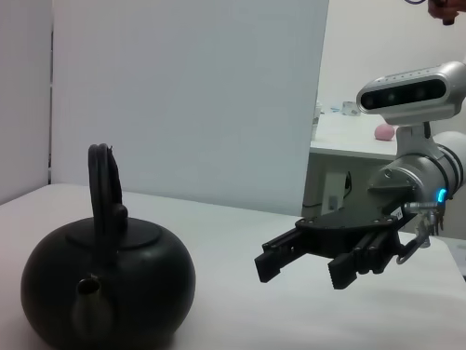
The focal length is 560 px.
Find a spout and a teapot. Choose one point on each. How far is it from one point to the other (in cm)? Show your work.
Spout: pixel (91, 311), depth ≈ 35.5 cm
Teapot: pixel (137, 306), depth ≈ 40.2 cm
Offset in the image plane ≈ 2.0 cm
Depth offset = 40.2 − 35.5 = 4.7 cm
Straight-line distance = √(offset in the image plane² + depth offset²) = √(2.0² + 4.7²) = 5.1 cm
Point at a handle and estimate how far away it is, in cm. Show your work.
Pixel: (110, 213)
Edge pixels: (105, 144), (111, 260)
Size in pixels = √((111 − 105)² + (260 − 144)²) = 116 px
True size ≈ 9.0 cm
Depth = focal length × true size ÷ size in pixels = 560 × 9.0 ÷ 116 = 43.4 cm
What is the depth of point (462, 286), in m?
0.635
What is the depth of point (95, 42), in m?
0.825
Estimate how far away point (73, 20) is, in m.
0.821
